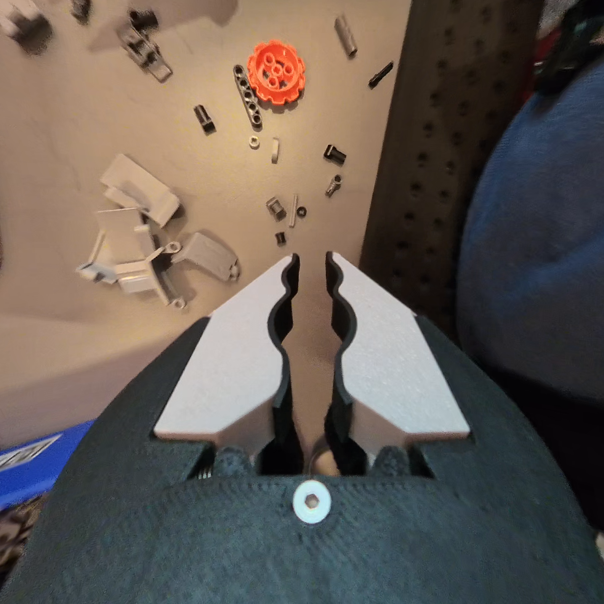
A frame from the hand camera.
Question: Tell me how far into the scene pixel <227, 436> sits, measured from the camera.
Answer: 6.5 cm.

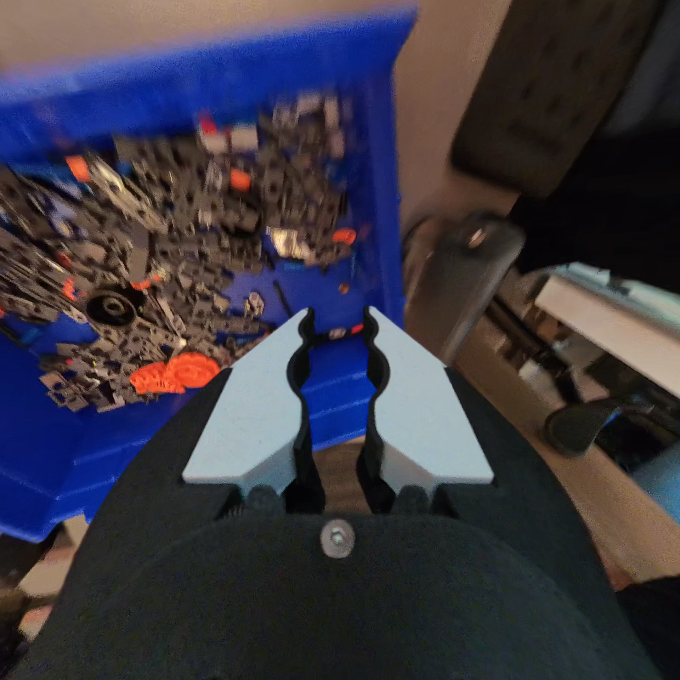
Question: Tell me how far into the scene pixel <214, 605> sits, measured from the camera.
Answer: 4.2 cm.

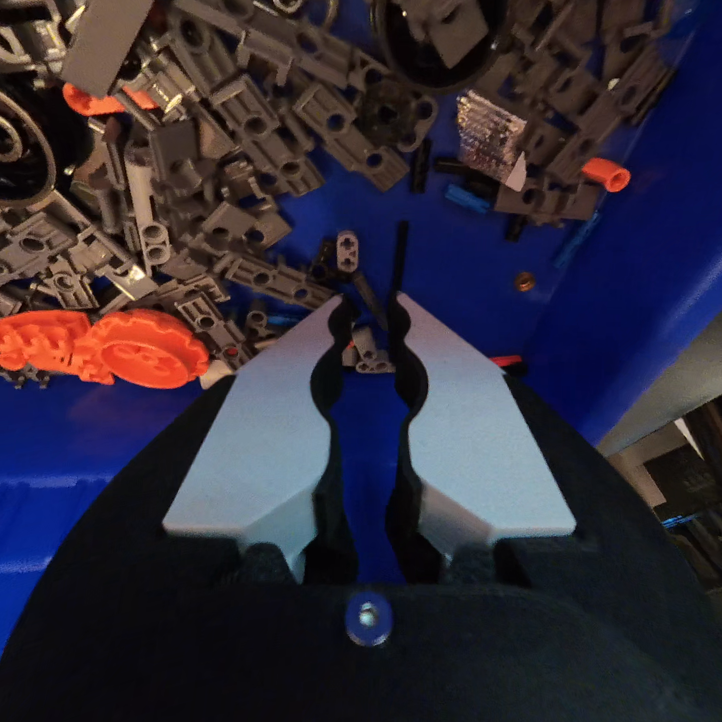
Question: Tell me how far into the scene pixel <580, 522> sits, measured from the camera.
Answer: 6.4 cm.

